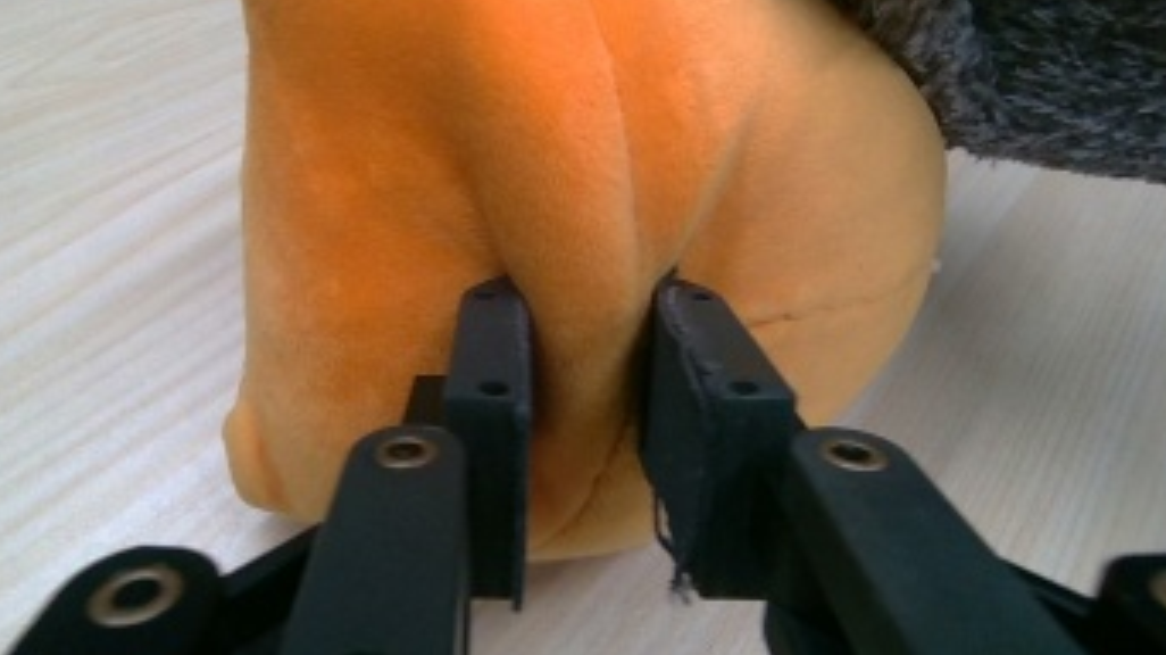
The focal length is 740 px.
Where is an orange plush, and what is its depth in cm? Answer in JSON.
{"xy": [577, 107], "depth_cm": 8.6}
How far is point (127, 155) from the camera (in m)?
0.210
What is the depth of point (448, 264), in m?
0.098
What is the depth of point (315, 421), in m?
0.107
